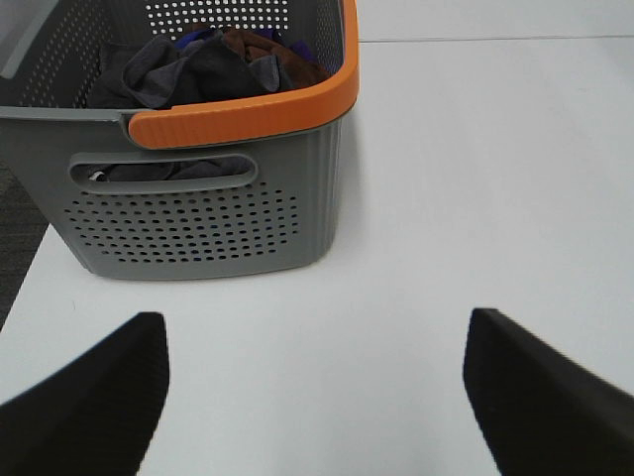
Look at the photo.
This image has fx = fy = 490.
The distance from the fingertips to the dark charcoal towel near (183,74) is 33.2 centimetres.
